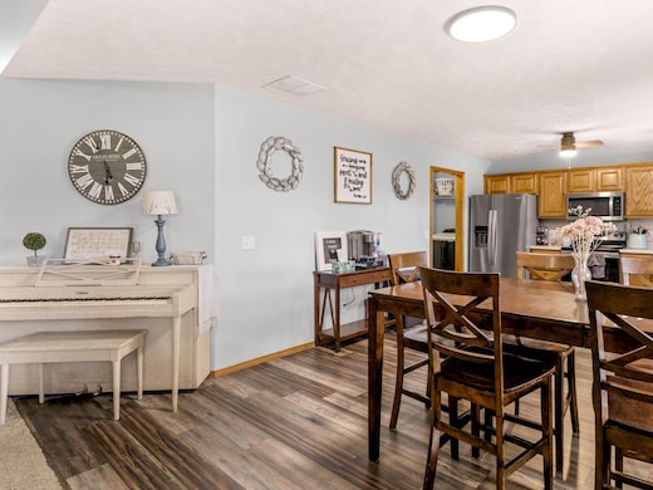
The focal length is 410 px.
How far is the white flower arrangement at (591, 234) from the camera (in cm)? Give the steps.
Edge pixels: (612, 222), (577, 259)
Actual size ≈ 25.8 cm
Size in the image = √((612 − 577)² + (259 − 222)²) = 51 px
Distance = focal length × actual size ÷ size in the image = 410 × 25.8 ÷ 51 = 207.4 cm
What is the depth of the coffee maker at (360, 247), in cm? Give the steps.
Edge pixels: (357, 230), (357, 262)
Actual size ≈ 34.7 cm
Size in the image = 262 − 230 = 32 px
Distance = focal length × actual size ÷ size in the image = 410 × 34.7 ÷ 32 = 444.6 cm
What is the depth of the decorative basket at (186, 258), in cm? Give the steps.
Edge pixels: (169, 258), (207, 258)
Actual size ≈ 28.8 cm
Size in the image = 207 − 169 = 38 px
Distance = focal length × actual size ÷ size in the image = 410 × 28.8 ÷ 38 = 310.7 cm
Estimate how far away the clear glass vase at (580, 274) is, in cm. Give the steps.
Edge pixels: (580, 254), (580, 300)
Actual size ≈ 23.9 cm
Size in the image = 300 − 254 = 46 px
Distance = focal length × actual size ÷ size in the image = 410 × 23.9 ÷ 46 = 213.0 cm
